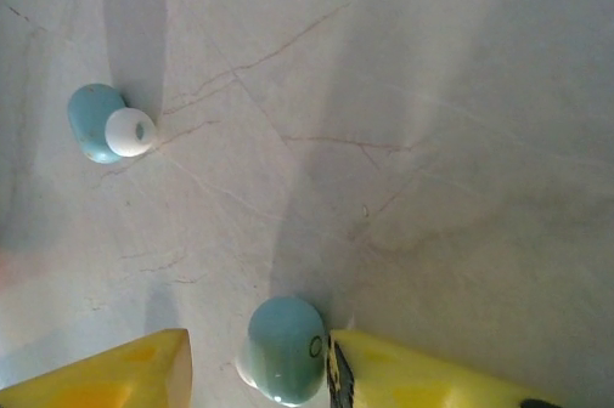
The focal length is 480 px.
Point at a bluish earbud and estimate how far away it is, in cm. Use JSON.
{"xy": [283, 347], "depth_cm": 9.5}
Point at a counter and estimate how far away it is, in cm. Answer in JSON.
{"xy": [415, 63], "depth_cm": 7.0}
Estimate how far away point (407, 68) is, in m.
0.071
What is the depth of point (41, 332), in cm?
25.0
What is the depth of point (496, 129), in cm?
6.4
